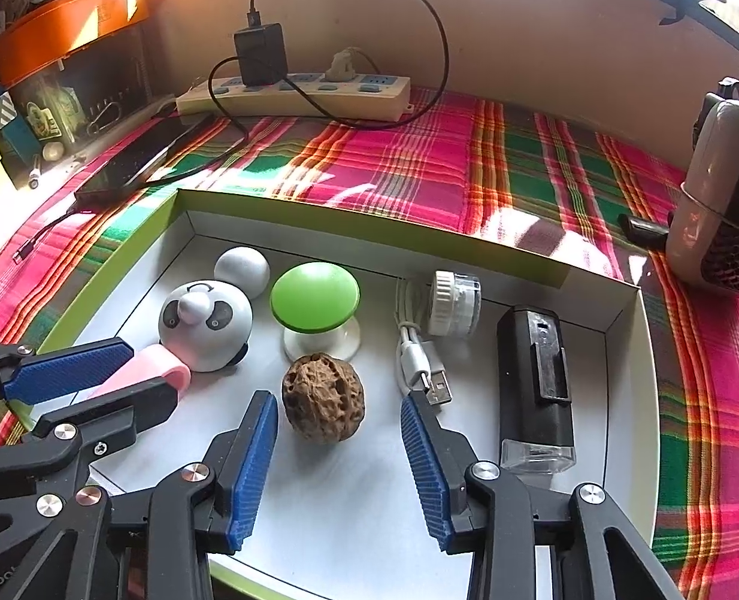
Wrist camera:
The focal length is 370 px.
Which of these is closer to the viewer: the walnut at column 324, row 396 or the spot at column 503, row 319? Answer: the walnut at column 324, row 396
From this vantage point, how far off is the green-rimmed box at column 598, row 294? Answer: 14 cm
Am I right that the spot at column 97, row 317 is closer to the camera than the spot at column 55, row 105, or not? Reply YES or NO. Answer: YES
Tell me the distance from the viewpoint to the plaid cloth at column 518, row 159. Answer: 27 cm
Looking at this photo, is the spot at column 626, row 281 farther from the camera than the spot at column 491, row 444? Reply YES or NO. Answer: YES
